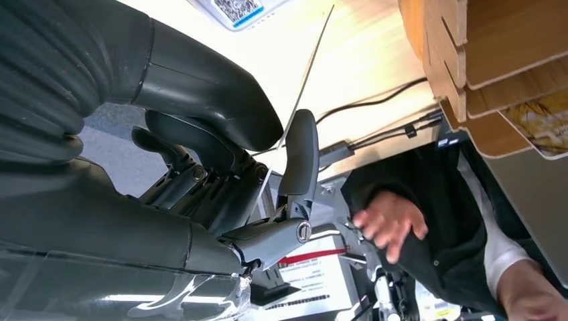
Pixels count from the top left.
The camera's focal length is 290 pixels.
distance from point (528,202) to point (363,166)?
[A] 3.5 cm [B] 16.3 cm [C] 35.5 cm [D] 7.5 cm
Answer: C
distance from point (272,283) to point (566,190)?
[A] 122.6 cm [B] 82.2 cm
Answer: A
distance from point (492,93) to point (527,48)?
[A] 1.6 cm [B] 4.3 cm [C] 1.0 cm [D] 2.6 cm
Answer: D
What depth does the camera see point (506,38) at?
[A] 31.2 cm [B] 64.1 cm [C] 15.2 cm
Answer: C
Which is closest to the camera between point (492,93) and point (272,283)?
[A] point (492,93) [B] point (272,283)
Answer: A
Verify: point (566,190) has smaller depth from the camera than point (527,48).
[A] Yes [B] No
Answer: B
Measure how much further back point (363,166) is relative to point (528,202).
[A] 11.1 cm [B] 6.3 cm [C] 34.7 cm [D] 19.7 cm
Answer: C
